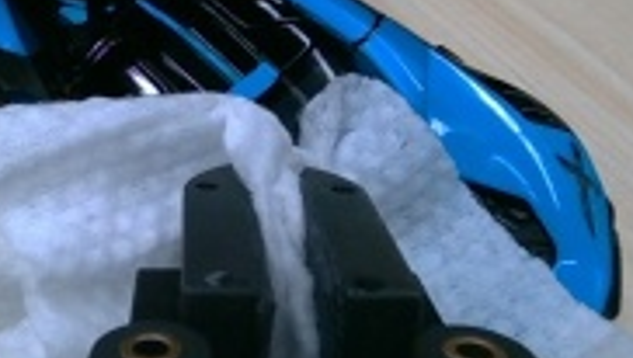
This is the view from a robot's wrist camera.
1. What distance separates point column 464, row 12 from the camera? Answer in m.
Roughly 0.192m
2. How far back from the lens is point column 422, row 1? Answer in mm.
Roughly 194mm
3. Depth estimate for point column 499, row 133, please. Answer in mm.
Roughly 138mm
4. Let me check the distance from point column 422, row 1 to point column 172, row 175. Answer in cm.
Roughly 10.5cm
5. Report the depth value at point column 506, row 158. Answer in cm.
Roughly 13.4cm
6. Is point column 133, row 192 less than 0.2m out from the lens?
Yep
